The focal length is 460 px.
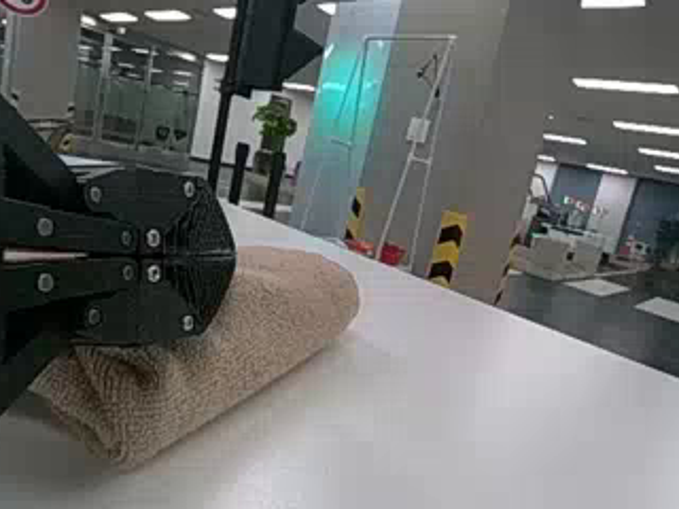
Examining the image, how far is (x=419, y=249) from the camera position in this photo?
242.3 centimetres

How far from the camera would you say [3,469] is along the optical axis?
6.12 inches

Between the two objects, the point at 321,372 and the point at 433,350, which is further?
the point at 433,350

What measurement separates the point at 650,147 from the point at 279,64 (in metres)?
7.46

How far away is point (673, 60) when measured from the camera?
14.308ft

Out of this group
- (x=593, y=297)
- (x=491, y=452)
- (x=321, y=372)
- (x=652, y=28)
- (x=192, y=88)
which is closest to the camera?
(x=491, y=452)

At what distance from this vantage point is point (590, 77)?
5.54 metres

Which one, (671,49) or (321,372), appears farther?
(671,49)

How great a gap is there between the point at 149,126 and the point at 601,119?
7.16m

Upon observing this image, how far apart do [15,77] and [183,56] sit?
254.8cm

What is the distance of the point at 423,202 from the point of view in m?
2.40

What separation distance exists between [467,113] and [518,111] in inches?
14.98

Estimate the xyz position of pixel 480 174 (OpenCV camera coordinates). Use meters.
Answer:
(0.728, -0.411, 2.310)

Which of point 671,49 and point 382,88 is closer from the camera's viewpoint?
point 382,88

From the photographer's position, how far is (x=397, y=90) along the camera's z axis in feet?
8.35

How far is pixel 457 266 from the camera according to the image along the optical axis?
2418mm

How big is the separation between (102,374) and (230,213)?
0.55m

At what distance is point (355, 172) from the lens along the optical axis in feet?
9.14

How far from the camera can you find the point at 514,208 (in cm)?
269.7

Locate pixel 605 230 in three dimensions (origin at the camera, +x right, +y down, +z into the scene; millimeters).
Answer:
(4971, -457, 8102)

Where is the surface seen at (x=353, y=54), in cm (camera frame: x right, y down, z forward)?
(9.0, -123.7, 283.4)

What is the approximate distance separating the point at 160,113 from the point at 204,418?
749.4 centimetres

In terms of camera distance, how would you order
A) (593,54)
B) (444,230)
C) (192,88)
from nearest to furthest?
(444,230)
(593,54)
(192,88)
